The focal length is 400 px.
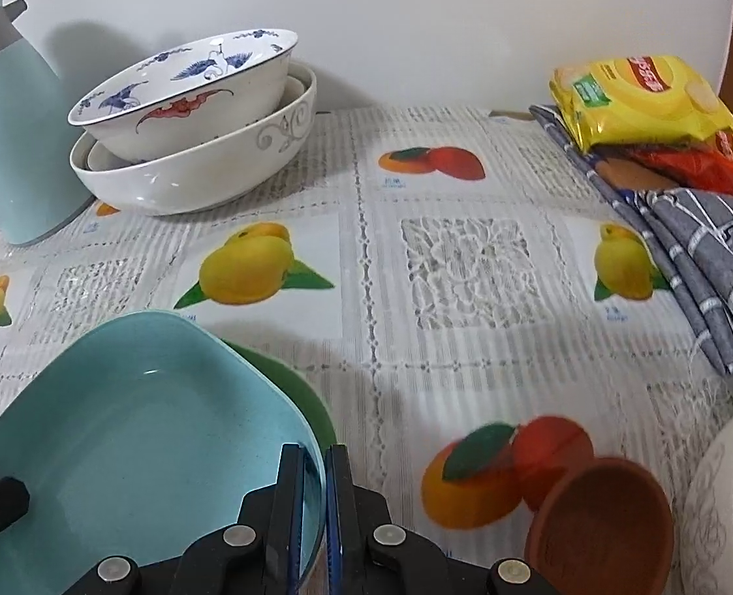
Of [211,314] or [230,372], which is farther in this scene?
[211,314]

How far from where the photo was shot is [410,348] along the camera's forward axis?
19.5 centimetres

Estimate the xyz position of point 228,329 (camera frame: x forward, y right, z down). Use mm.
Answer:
(199, -71, 16)

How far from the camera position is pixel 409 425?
0.555 feet

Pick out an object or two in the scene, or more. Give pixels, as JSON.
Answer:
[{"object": "yellow packet", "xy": [638, 99]}]

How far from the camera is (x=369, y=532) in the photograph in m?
0.072

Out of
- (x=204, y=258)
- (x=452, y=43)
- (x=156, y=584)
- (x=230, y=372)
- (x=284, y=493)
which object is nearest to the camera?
(x=156, y=584)

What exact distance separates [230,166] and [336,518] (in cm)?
21.0

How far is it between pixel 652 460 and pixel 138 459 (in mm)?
241

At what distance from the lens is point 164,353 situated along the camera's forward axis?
155 millimetres

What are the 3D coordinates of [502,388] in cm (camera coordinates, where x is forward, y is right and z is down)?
(18.0, 6.5, 4.1)

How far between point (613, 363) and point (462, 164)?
18.9 cm

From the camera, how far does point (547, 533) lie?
12.0cm

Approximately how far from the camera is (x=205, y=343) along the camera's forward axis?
0.480ft

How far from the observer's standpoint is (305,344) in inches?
7.71

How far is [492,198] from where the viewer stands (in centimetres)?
27.5

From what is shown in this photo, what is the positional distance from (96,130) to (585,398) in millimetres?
325

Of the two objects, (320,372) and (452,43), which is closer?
(320,372)
